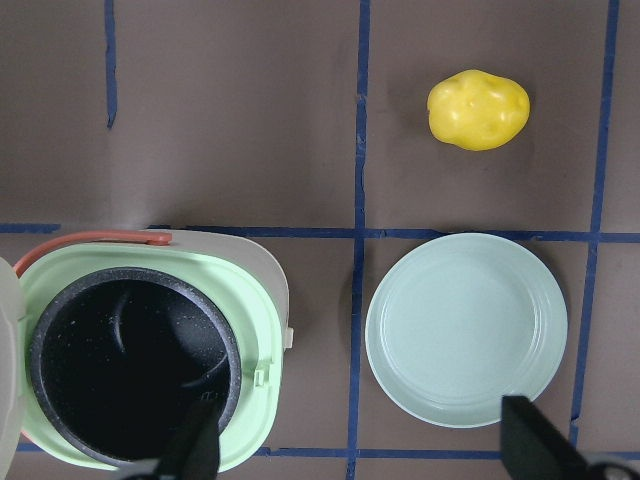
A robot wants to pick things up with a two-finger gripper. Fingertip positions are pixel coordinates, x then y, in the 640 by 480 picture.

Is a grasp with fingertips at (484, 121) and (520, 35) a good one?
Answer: No

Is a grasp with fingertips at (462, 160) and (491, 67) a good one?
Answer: Yes

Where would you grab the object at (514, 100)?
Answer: [[459, 160], [486, 66]]

